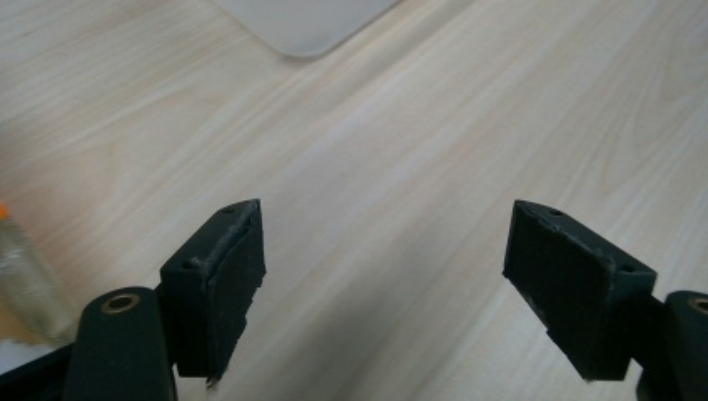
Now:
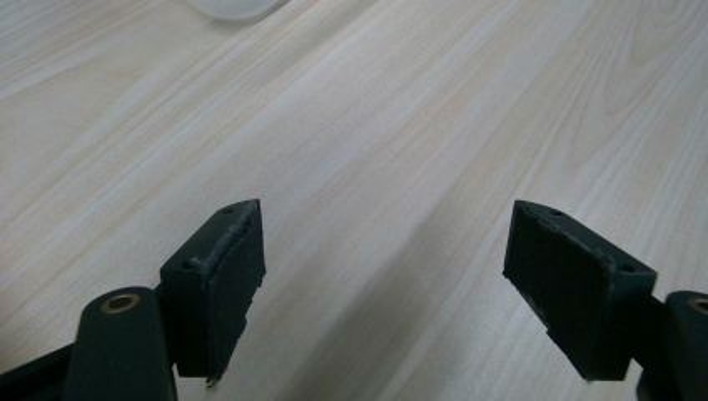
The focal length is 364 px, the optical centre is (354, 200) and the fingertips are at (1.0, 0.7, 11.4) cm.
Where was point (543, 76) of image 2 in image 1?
[576, 110]
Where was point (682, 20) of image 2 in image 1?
out of view
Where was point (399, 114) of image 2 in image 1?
[444, 141]
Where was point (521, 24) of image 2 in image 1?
[556, 62]
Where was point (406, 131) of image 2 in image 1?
[450, 156]
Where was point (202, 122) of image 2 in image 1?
[275, 143]
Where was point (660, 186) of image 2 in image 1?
[689, 215]
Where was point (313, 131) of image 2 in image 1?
[368, 153]
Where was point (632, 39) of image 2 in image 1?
[661, 78]
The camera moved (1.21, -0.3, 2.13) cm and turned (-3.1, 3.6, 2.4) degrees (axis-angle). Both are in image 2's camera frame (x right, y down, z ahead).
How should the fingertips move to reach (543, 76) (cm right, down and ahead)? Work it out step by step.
Same point in image 1: (576, 110)
Lens distortion: small
Corrected for the turn = (576, 110) rotated by (3.1, -3.6, -2.4) degrees = (545, 84)
Disparity in y = 84 − 76 = 8 px, too small to triangulate
Depth by eye ≈ 18.0 cm
Right of the camera ≈ 9.5 cm
Down from the camera ≈ -6.2 cm
From the fingertips = (right, down, depth) − fingertips = (9.5, -6.2, 18.0) − (1.0, 0.7, 11.4) = (8.5, -6.9, 6.6) cm
Would closing now pinch that exact spot? no
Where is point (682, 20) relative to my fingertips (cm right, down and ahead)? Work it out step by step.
Same point in image 1: out of view, so can't triangulate
Depth by eye ≈ 20.8 cm
Right of the camera ≈ 18.9 cm
Down from the camera ≈ -10.4 cm
From the fingertips = (right, down, depth) − fingertips = (18.9, -10.4, 20.8) − (1.0, 0.7, 11.4) = (17.9, -11.1, 9.4) cm
Would closing now pinch that exact spot? no
